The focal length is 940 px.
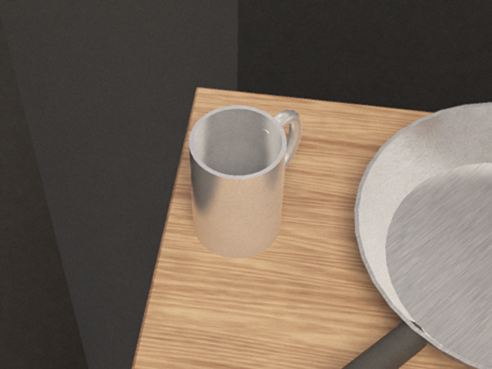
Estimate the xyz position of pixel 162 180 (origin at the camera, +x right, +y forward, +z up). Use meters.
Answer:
(-0.169, 1.910, 0.009)

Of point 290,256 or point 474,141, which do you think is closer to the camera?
point 290,256

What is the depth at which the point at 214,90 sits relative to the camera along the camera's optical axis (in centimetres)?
80.0

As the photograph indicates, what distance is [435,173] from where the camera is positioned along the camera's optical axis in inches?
29.15

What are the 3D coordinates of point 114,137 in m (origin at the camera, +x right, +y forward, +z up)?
(-0.276, 1.979, 0.099)

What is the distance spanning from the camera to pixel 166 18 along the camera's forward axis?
87.03 inches

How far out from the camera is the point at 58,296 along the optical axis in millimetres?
1075

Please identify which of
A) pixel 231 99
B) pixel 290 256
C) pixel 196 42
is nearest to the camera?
pixel 290 256

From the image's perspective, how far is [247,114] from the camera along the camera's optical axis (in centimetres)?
66.4

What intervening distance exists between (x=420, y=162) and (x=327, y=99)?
555 mm

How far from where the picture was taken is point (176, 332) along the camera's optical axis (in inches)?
25.80

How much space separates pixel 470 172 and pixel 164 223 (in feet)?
3.79

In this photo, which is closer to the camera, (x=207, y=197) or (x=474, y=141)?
(x=207, y=197)

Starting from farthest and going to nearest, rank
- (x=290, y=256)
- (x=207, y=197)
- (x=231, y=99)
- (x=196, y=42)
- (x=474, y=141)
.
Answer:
1. (x=196, y=42)
2. (x=231, y=99)
3. (x=474, y=141)
4. (x=290, y=256)
5. (x=207, y=197)

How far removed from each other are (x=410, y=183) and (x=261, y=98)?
0.15m

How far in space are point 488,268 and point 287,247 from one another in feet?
0.48

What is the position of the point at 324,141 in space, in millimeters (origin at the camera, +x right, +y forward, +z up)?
(64, 766, 35)

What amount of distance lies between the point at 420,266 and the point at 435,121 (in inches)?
4.58

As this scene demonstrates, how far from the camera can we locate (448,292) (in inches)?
26.53

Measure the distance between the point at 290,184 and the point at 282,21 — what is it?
1.590 feet

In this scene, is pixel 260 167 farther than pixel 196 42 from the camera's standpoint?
No

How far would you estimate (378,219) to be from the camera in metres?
0.69

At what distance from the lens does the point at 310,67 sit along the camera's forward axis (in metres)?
1.23
